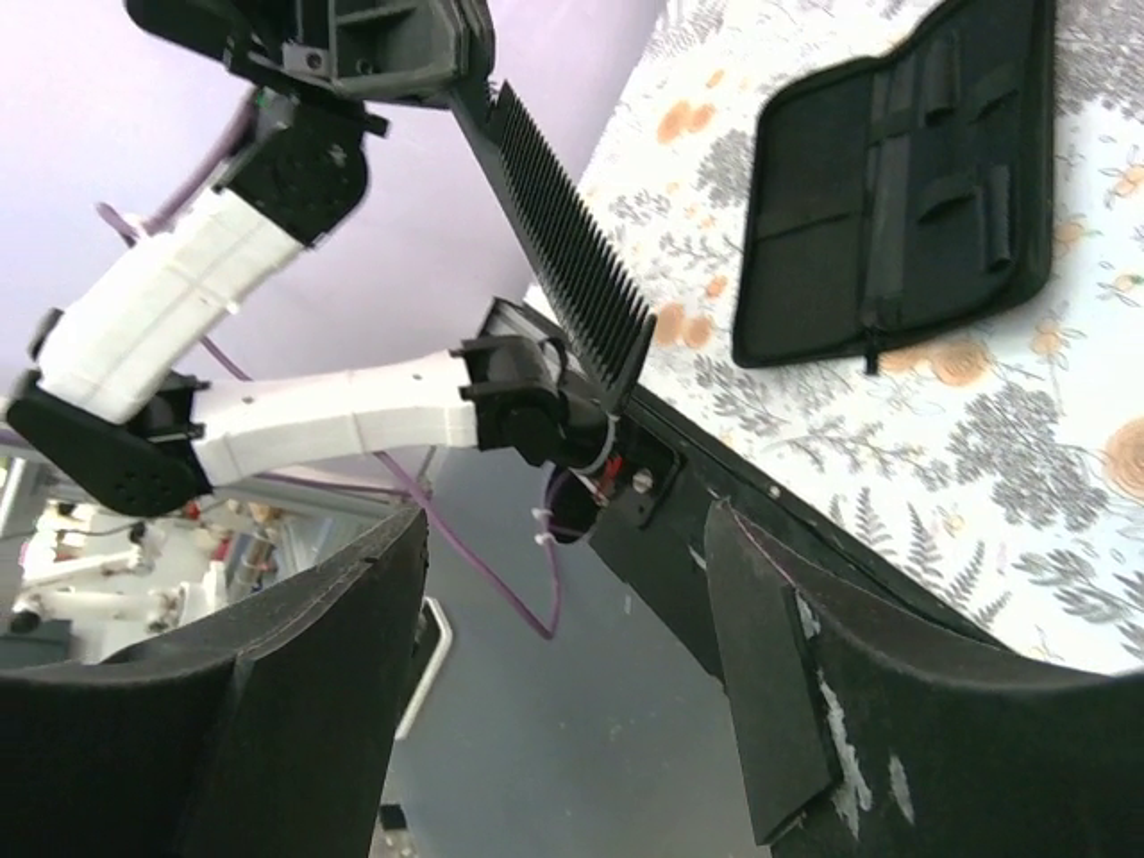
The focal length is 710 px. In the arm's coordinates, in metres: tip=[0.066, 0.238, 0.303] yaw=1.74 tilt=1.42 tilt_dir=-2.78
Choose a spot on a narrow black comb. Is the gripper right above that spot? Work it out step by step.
Narrow black comb: at (563, 242)
Going straight down, the gripper lands at: (1083, 656)
Error right in the image ≈ 0.007 m (measured in the arm's xy plane; from this camera angle, the point appears left of the landing spot)
Error up in the image ≈ 0.069 m
Image right, in the arm's axes = (cos(yaw), sin(yaw)) = (cos(1.74), sin(1.74)) = (-0.168, 0.986)
Image up, in the arm's axes = (-sin(yaw), cos(yaw)) = (-0.986, -0.168)
Move = error right × image right + error up × image up = 0.007 × (-0.168, 0.986) + 0.069 × (-0.986, -0.168) = (-0.069, -0.005) m
Goal = tip + move = (0.066, 0.238) + (-0.069, -0.005) = (-0.003, 0.233) m
Distance to move = √((-0.069)² + (-0.005)²) = 0.069 m
Lined up (within 0.02 m)? 0.069 ≥ 0.02, so no
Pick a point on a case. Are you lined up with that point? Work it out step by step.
Case: at (912, 199)
Going straight down, the gripper lands at: (1083, 656)
Error right in the image ≈ -0.012 m
Error up in the image ≈ 0.271 m
Image right, in the arm's axes = (cos(yaw), sin(yaw)) = (cos(1.74), sin(1.74)) = (-0.168, 0.986)
Image up, in the arm's axes = (-sin(yaw), cos(yaw)) = (-0.986, -0.168)
Move = error right × image right + error up × image up = -0.012 × (-0.168, 0.986) + 0.271 × (-0.986, -0.168) = (-0.265, -0.057) m
Goal = tip + move = (0.066, 0.238) + (-0.265, -0.057) = (-0.199, 0.181) m
Distance to move = √((-0.265)² + (-0.057)²) = 0.271 m
Lined up (within 0.02 m)? 0.271 ≥ 0.02, so no
